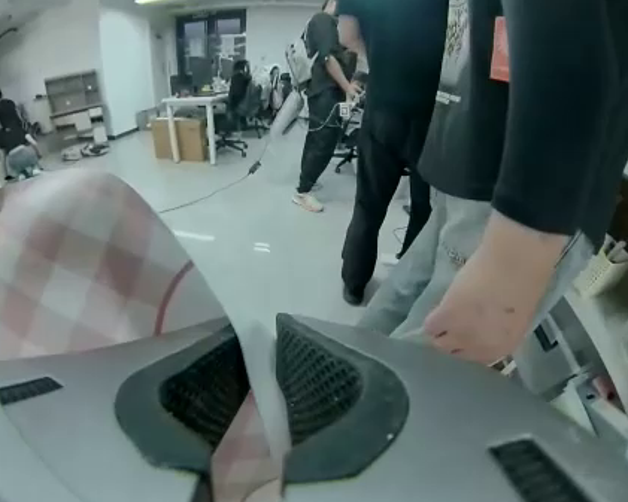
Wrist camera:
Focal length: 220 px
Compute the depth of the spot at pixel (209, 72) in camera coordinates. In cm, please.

215

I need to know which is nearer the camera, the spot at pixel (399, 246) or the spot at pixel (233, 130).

spot at pixel (399, 246)

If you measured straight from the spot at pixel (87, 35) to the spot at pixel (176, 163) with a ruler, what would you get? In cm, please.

291

